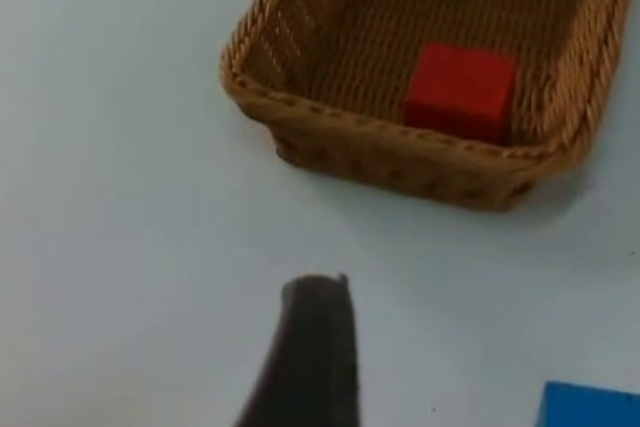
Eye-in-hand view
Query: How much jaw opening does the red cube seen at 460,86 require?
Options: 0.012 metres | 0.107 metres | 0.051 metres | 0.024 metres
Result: 0.051 metres
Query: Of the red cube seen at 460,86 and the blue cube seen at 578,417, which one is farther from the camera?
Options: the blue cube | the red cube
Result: the red cube
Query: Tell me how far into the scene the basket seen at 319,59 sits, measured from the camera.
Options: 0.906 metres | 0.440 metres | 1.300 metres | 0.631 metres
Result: 0.631 metres
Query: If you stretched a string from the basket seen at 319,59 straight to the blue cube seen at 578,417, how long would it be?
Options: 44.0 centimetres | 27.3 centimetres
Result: 27.3 centimetres
